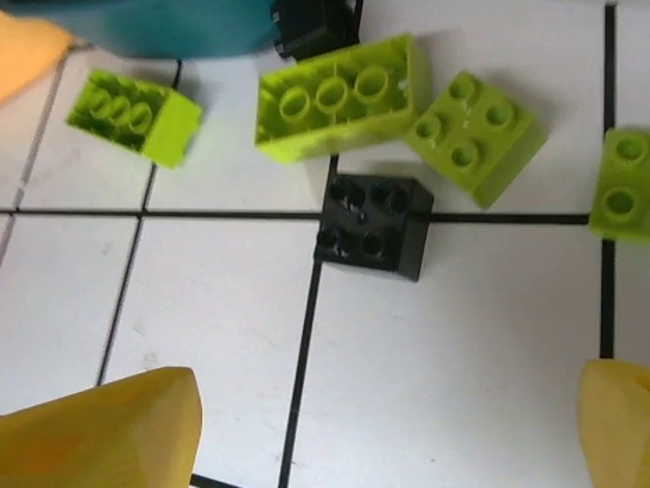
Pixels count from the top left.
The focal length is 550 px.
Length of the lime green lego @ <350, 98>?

Approximately 6.7 centimetres.

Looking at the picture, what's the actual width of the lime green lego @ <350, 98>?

Approximately 3.6 centimetres.

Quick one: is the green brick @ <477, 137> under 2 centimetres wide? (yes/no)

No.

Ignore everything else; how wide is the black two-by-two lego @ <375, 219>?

Approximately 3.5 centimetres.

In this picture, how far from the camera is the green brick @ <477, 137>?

Approximately 17.1 centimetres.

